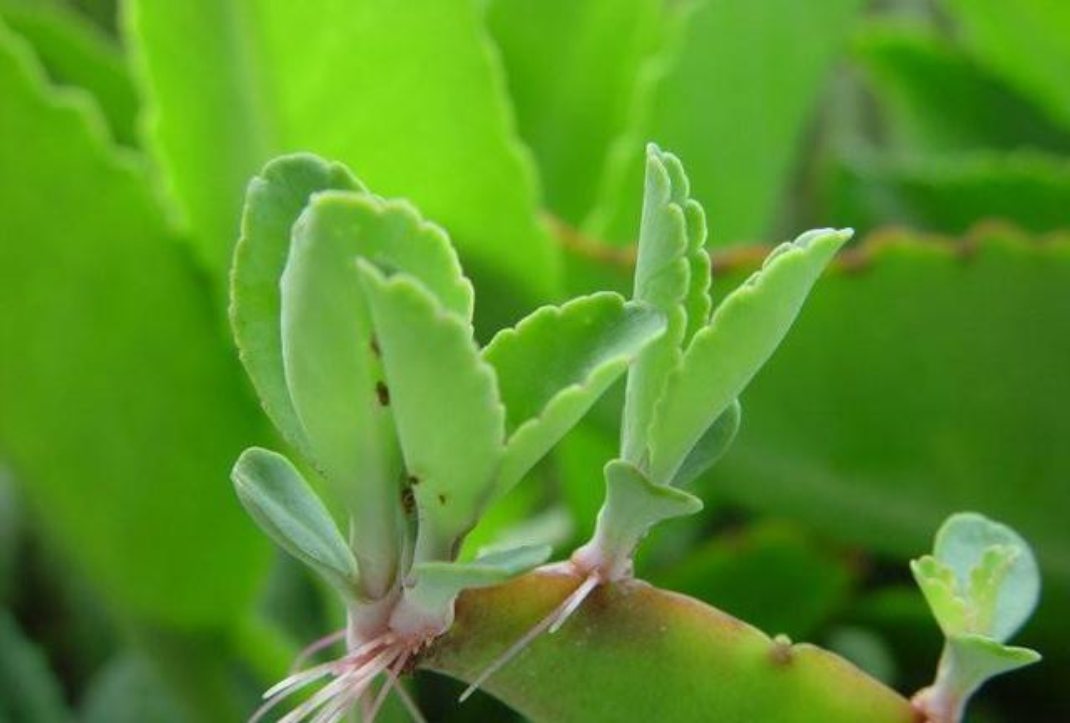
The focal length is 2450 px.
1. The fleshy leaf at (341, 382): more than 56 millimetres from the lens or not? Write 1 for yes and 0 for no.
1
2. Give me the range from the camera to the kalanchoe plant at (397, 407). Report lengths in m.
It's 0.109 metres away.
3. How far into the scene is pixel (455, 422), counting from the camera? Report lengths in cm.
Approximately 10.9 centimetres.
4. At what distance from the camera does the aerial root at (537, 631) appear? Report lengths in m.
Estimated at 0.116 metres.
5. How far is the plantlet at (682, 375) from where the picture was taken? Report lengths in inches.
4.5 inches or so.
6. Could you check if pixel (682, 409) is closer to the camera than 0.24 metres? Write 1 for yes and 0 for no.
1
